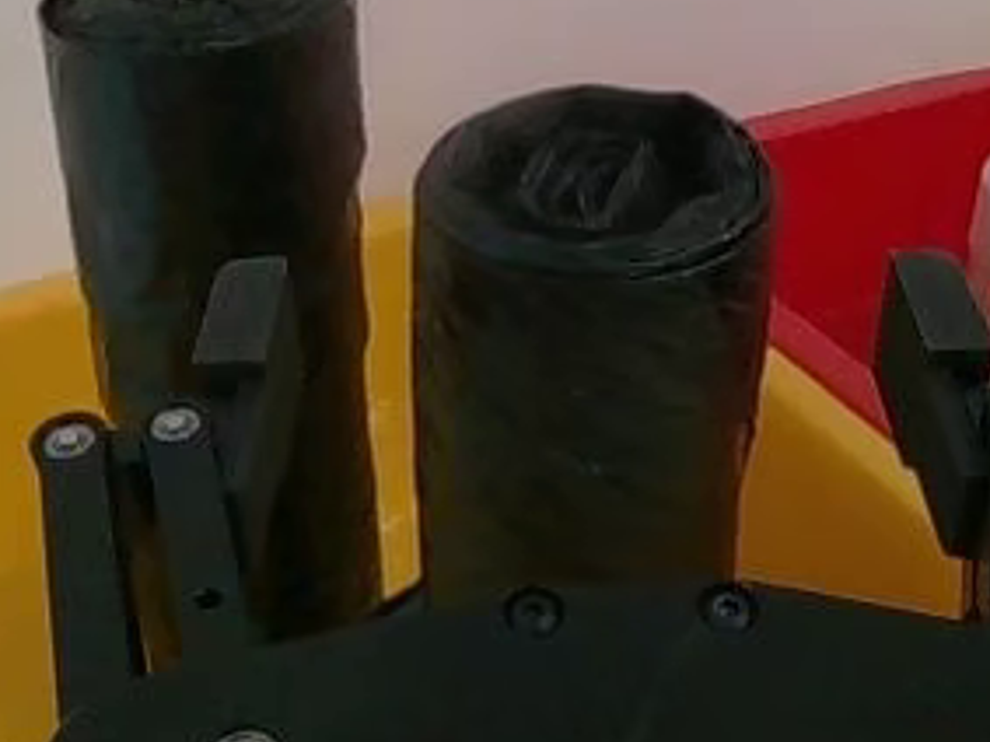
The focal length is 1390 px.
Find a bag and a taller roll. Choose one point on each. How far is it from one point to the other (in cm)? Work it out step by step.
Bag: pixel (589, 376), depth ≈ 14.9 cm
Taller roll: pixel (211, 204), depth ≈ 20.3 cm
Offset across the image ≈ 5.8 cm
Depth offset = 20.3 − 14.9 = 5.4 cm
Distance = √(offset across the image² + depth offset²) = √(5.8² + 5.4²) = 7.9 cm
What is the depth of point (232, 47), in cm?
19.7
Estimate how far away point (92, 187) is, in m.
0.207
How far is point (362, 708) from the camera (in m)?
0.109
